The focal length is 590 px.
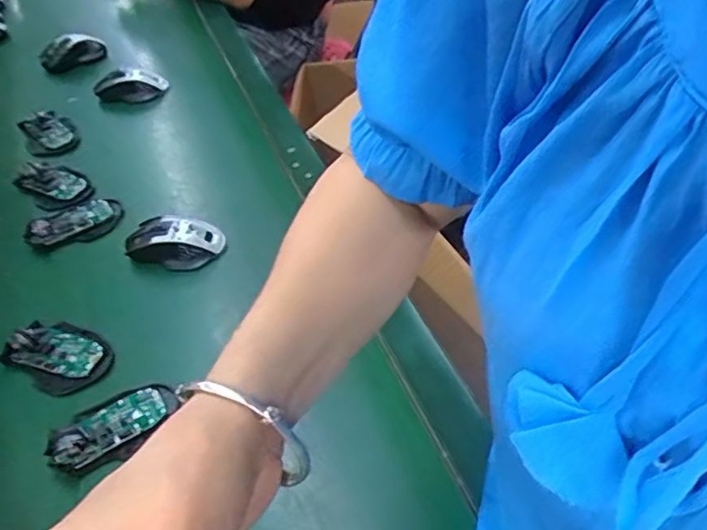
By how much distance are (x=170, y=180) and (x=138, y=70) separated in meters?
0.311

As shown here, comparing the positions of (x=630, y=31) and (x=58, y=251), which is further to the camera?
(x=58, y=251)

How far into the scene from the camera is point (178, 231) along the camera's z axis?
28.04 inches

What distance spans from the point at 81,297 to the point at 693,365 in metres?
0.664

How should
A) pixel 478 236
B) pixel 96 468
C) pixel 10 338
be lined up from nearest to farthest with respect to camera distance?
pixel 478 236 → pixel 96 468 → pixel 10 338

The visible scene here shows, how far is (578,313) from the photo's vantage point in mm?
196

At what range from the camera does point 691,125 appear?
0.155m

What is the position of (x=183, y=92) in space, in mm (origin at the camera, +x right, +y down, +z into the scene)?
(-301, -308, 1071)

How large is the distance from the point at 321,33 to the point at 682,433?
158.9 centimetres

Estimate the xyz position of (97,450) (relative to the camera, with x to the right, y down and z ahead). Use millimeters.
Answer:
(-231, 168, 547)

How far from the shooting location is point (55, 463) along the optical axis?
1.794 feet

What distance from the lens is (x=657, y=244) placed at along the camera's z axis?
16.9 cm

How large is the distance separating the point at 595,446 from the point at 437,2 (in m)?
0.182

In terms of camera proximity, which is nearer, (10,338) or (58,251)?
(10,338)

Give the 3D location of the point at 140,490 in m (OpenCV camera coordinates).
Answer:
(-0.069, 0.073, 0.196)

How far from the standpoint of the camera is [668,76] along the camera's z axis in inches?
6.19

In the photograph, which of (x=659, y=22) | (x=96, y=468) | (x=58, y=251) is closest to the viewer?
(x=659, y=22)

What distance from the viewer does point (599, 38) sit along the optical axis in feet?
0.567

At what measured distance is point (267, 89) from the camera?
39.45 inches

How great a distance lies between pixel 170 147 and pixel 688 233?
91.3 cm

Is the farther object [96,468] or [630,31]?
[96,468]

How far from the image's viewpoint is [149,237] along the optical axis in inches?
28.29

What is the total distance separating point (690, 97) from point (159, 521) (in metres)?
0.196
